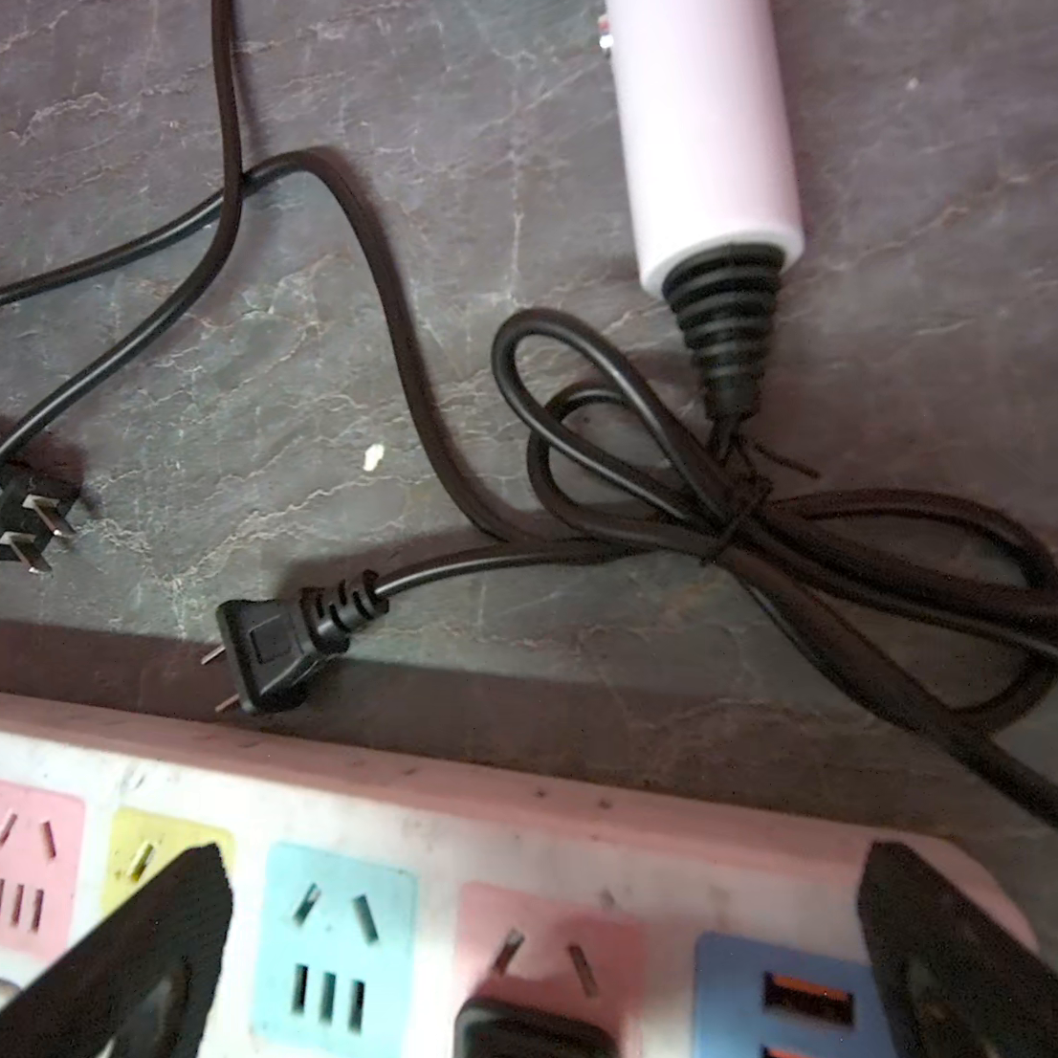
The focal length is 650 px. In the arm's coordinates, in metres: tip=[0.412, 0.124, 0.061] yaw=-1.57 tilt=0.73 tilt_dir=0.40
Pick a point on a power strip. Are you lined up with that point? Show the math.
Power strip: pixel (329, 781)
Spot straight below the gripper: (579, 855)
Gap right in the image ≈ -0.053 m
Gap up in the image ≈ 0.008 m
Image right, in the arm's axes = (cos(yaw), sin(yaw)) = (cos(-1.57), sin(-1.57)) = (0.001, -1.000)
Image up, in the arm's axes = (-sin(yaw), cos(yaw)) = (1.000, 0.001)
Move = gap right × image right + gap up × image up = -0.053 × (0.001, -1.000) + 0.008 × (1.000, 0.001) = (0.008, 0.053) m
Goal = tip + move = (0.412, 0.124) + (0.008, 0.053) = (0.420, 0.177) m
Distance to move = √(0.008² + 0.053²) = 0.054 m
Lined up (within 0.02 m)? 0.054 ≥ 0.02, so no
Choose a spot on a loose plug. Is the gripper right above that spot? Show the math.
Loose plug: pixel (272, 651)
Spot straight below the gripper: (579, 855)
Gap right in the image ≈ -0.080 m
Gap up in the image ≈ 0.033 m
Image right, in the arm's axes = (cos(yaw), sin(yaw)) = (cos(-1.57), sin(-1.57)) = (0.001, -1.000)
Image up, in the arm's axes = (-sin(yaw), cos(yaw)) = (1.000, 0.001)
Move = gap right × image right + gap up × image up = -0.080 × (0.001, -1.000) + 0.033 × (1.000, 0.001) = (0.033, 0.080) m
Goal = tip + move = (0.412, 0.124) + (0.033, 0.080) = (0.445, 0.204) m
Distance to move = √(0.033² + 0.080²) = 0.087 m
Lined up (within 0.02 m)? 0.087 ≥ 0.02, so no
